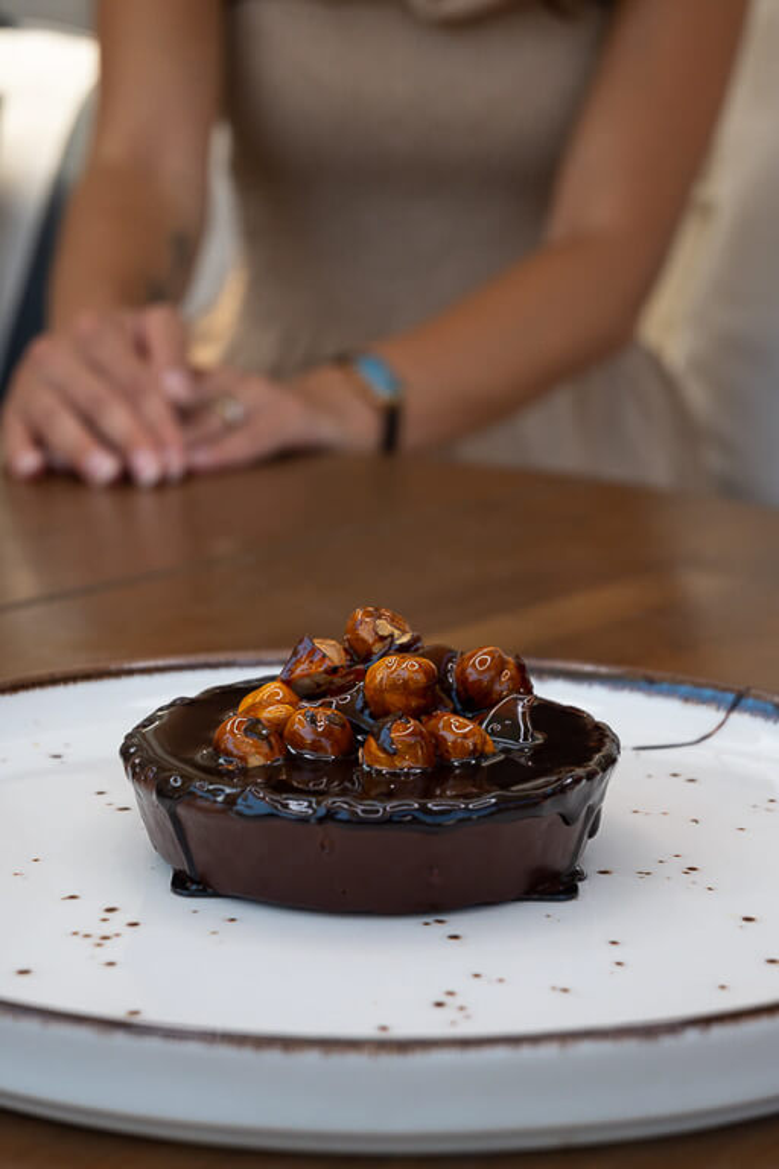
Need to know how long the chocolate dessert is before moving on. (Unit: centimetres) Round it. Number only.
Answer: 9
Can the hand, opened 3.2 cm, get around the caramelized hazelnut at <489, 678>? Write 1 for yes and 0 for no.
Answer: 1
